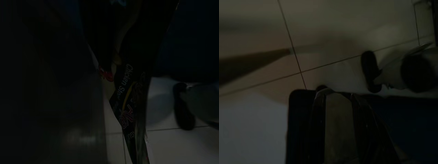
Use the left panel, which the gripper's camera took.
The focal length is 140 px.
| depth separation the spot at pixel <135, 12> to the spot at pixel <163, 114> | 0.495 metres |
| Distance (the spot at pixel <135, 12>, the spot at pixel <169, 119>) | 0.580 metres |
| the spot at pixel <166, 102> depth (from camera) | 0.561 metres |
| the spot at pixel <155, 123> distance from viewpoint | 0.555 metres |
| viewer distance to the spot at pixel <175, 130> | 0.557 metres |
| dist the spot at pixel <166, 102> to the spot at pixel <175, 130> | 0.115 metres |
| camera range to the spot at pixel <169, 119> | 0.561 metres |
